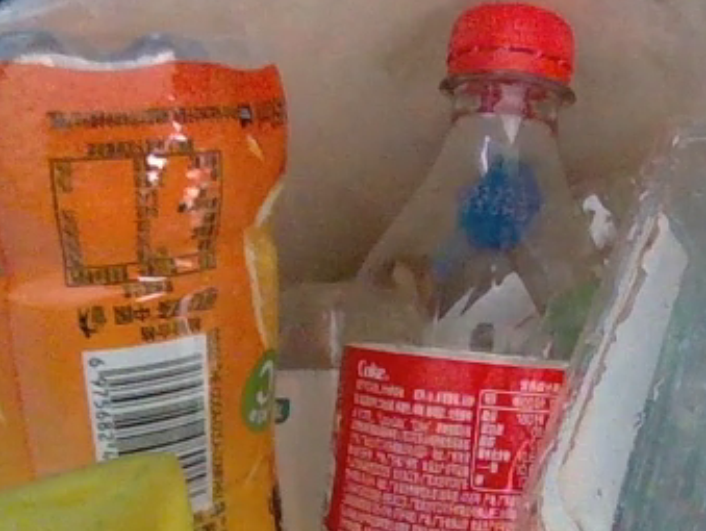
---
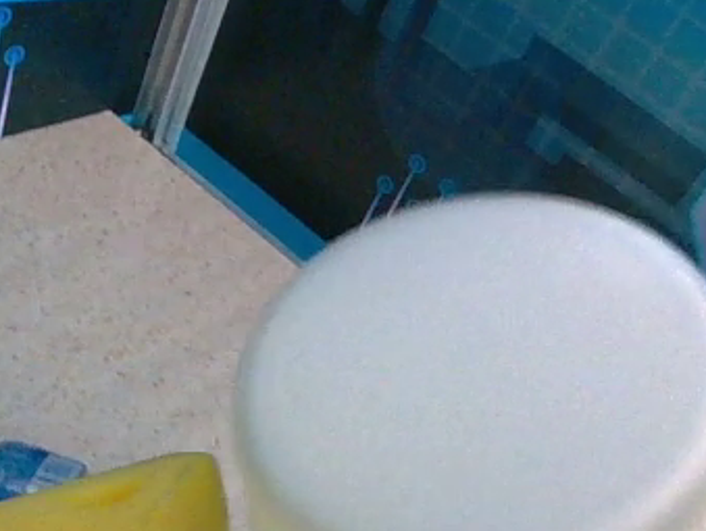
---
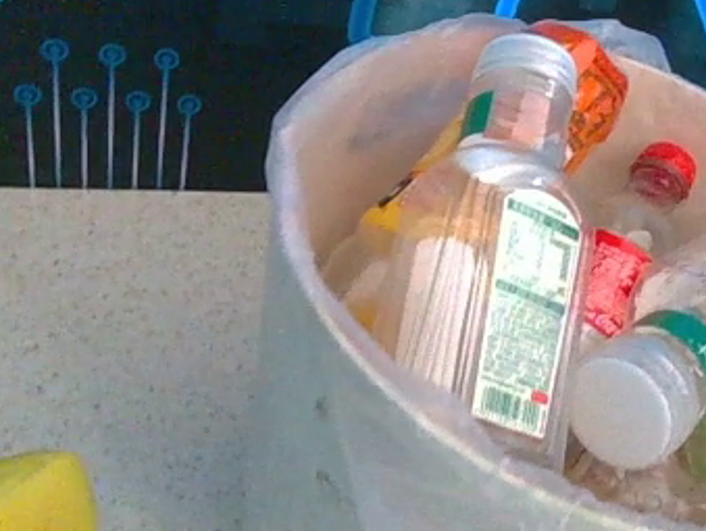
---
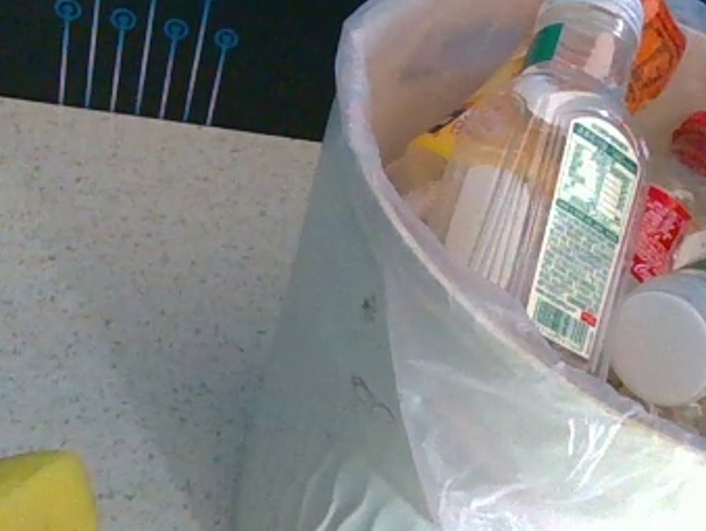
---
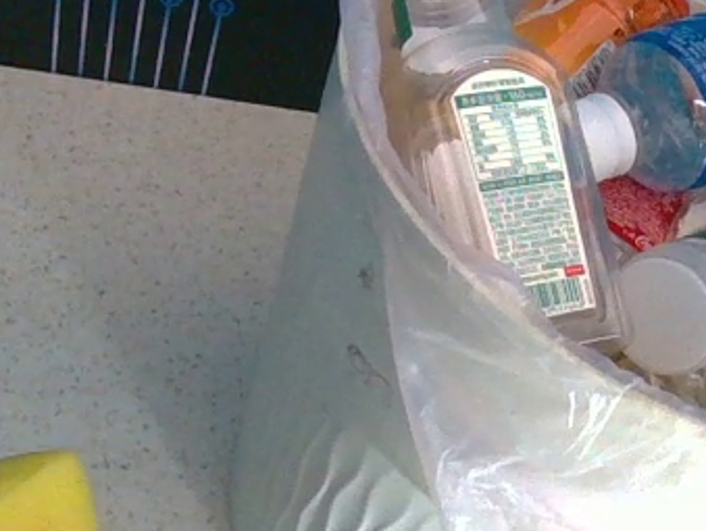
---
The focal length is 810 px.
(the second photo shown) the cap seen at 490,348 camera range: 6.4 cm.
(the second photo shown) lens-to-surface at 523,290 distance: 6.8 cm.
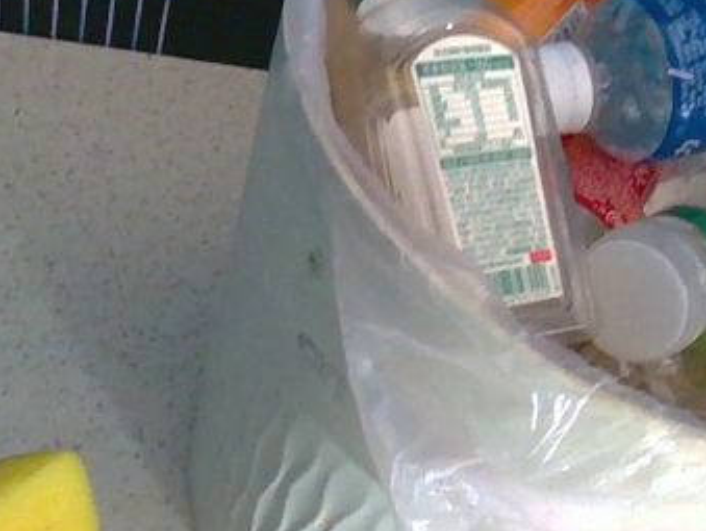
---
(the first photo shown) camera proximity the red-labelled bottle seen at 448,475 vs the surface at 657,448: The surface at 657,448.
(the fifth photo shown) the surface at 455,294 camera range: 20.5 cm.
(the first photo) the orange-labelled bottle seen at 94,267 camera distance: 13.6 cm.
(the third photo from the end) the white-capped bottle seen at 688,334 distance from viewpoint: 23.9 cm.
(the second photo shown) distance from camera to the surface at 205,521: 9.3 cm.
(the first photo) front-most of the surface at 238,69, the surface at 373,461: The surface at 238,69.
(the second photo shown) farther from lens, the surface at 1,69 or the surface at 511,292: The surface at 1,69.
